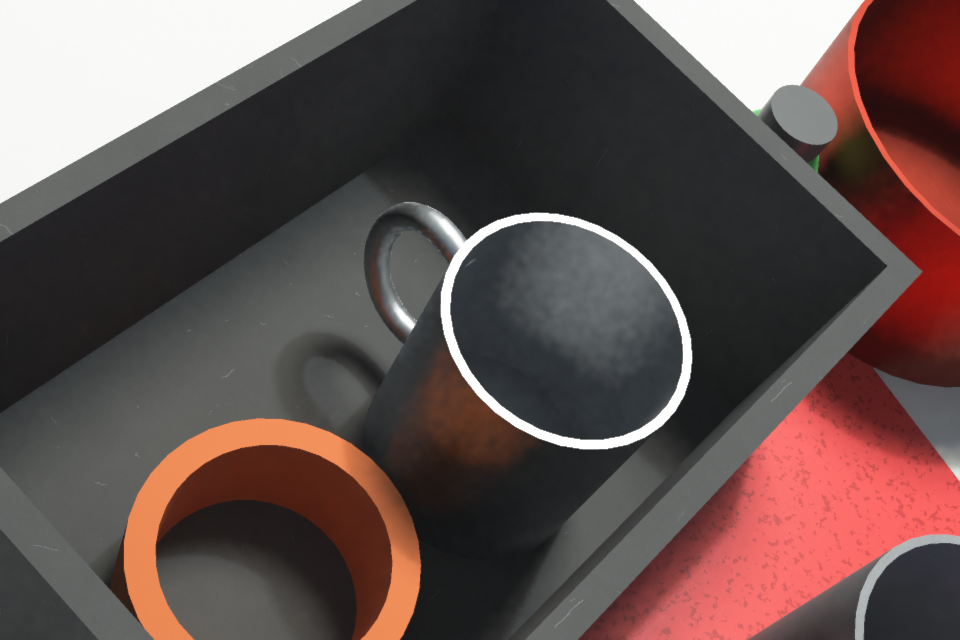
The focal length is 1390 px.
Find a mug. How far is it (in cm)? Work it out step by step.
Location: (538, 355)
Edge pixels: (383, 380), (687, 382)
Span in the image = √((687 − 383)² + (382 − 380)²) = 304 px
Actual span ≈ 11.1 cm
Distance from the camera = focal length × actual span / span in the image = 1390 × 11.1 / 304 = 50.8 cm
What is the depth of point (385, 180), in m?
0.589
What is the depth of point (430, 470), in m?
0.476
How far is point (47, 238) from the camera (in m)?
0.408
